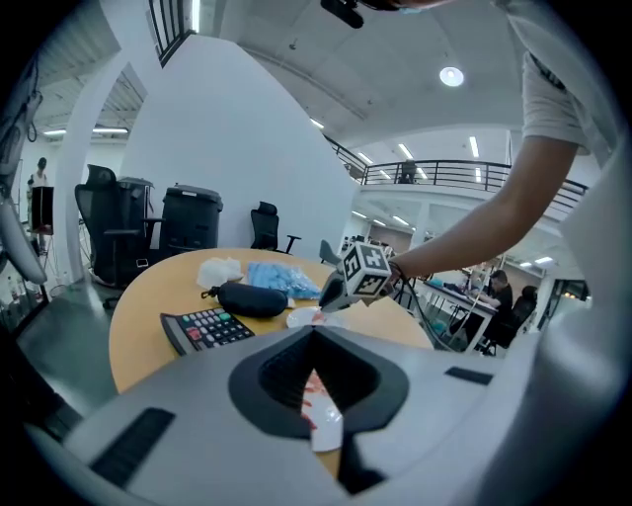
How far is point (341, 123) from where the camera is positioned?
11.815 feet

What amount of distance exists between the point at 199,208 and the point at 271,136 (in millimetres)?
1482

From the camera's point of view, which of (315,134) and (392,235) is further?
(392,235)

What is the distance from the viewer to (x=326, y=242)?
6.886 ft

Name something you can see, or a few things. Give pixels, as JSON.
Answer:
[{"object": "shrimp plate", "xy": [327, 425]}]

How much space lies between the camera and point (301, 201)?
8.035 feet

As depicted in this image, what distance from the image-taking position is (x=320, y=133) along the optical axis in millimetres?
2244

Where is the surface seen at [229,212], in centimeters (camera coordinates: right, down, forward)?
(-113.4, -52.4, 178.7)

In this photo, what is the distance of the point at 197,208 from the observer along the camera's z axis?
3.613 ft

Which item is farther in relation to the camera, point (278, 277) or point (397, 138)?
point (397, 138)

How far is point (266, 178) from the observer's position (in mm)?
1955

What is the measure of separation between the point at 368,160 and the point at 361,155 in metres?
0.287

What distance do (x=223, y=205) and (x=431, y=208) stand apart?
438.0 centimetres

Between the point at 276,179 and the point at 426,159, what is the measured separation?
15.012 ft

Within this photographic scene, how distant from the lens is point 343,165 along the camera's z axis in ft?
9.160

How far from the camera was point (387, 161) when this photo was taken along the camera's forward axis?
4123 millimetres

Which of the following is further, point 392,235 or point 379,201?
point 392,235

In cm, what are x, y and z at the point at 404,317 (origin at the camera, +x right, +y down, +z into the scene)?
(35.3, 25.9, 50.9)
